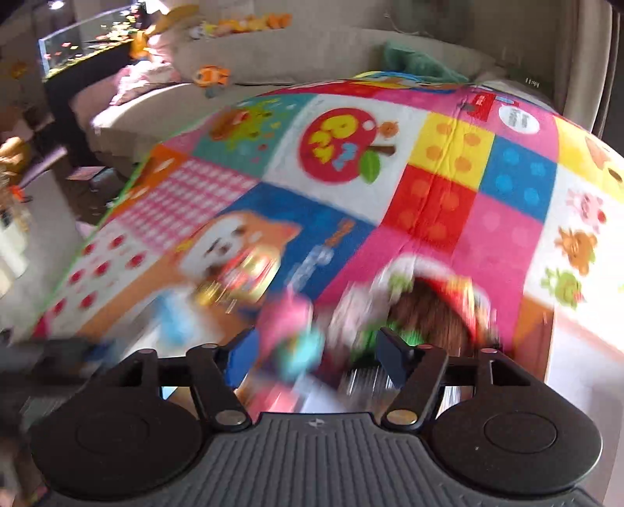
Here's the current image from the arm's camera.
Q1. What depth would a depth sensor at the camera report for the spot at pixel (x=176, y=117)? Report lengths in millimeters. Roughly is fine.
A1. 1022

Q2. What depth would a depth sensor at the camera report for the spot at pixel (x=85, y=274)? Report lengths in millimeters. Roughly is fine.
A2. 329

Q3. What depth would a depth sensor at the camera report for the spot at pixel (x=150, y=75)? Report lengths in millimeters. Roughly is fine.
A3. 1341

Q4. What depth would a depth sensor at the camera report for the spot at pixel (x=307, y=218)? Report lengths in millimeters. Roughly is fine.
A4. 367

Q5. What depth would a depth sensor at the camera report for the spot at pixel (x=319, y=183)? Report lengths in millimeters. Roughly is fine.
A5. 399

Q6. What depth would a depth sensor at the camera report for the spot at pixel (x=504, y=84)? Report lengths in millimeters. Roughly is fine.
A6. 560

